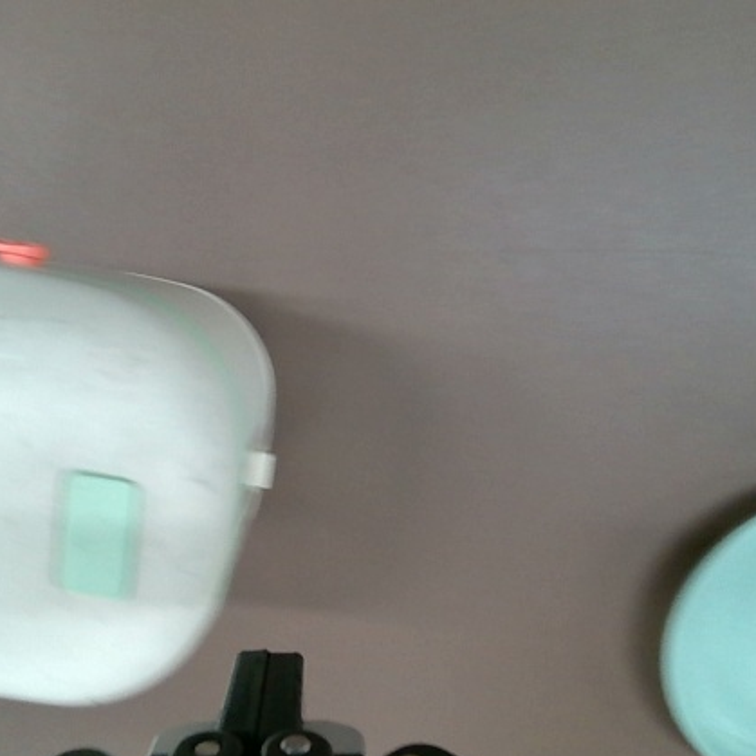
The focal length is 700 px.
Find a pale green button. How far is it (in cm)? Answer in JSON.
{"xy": [100, 504], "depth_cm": 24.2}
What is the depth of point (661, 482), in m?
0.403
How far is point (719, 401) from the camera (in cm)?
39.1
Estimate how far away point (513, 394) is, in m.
0.398
